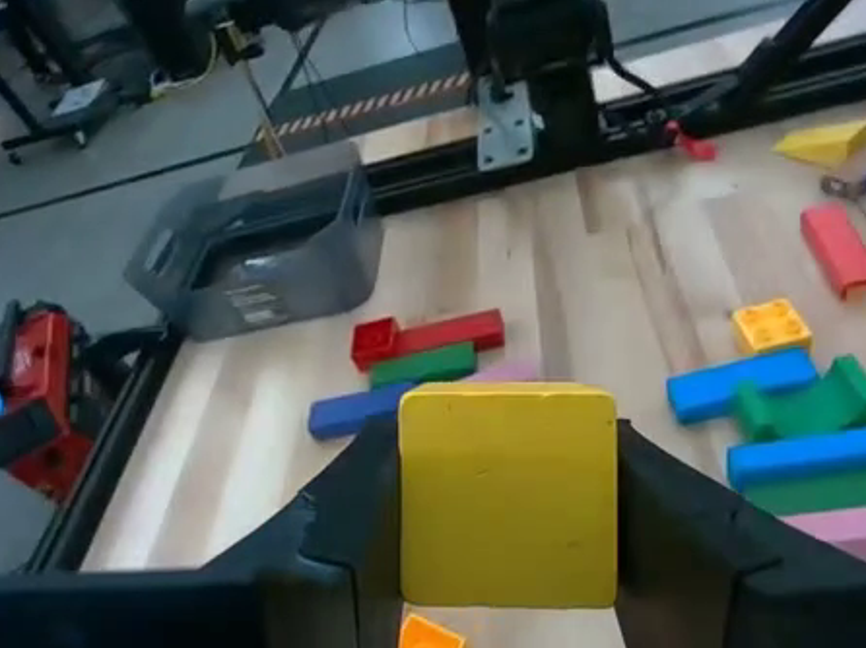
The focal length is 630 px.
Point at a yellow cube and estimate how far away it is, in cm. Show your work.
Location: (505, 493)
Edges: (508, 383), (508, 608)
Size in pixels = 608 − 383 = 225 px
Real size ≈ 3.0 cm
Distance = focal length × real size ÷ size in pixels = 630 × 3.0 ÷ 225 = 8.4 cm
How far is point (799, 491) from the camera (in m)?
0.294
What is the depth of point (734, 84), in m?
0.505
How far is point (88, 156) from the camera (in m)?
3.532
